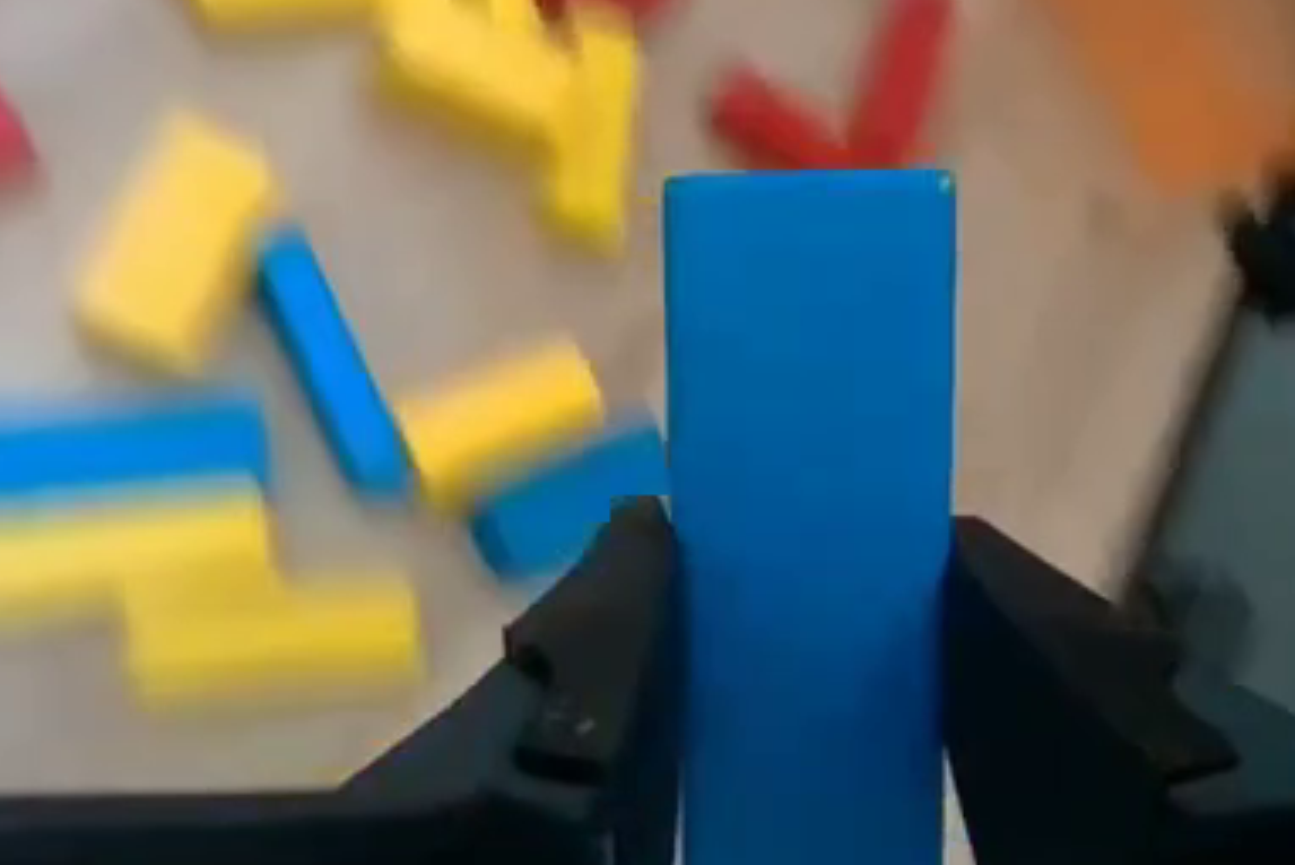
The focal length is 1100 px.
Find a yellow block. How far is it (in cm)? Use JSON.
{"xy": [161, 286], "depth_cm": 28.6}
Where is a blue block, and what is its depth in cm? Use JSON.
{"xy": [296, 293], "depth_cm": 30.7}
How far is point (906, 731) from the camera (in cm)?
9.7
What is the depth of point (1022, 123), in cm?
48.7
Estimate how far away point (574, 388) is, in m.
0.335
